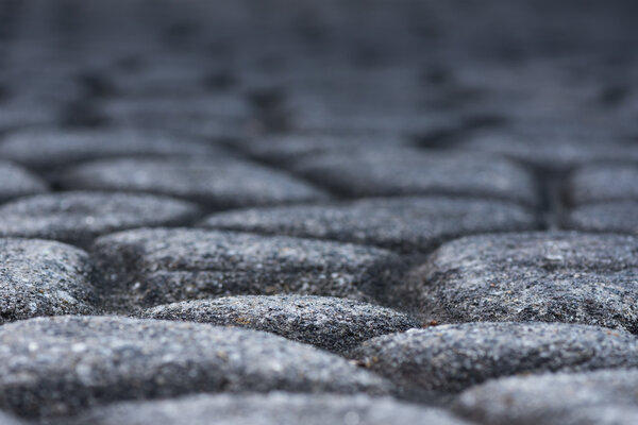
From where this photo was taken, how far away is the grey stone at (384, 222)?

45.6 centimetres

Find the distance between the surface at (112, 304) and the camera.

39.0 centimetres

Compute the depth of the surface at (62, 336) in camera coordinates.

33.1 centimetres

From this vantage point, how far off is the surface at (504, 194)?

50.3 centimetres

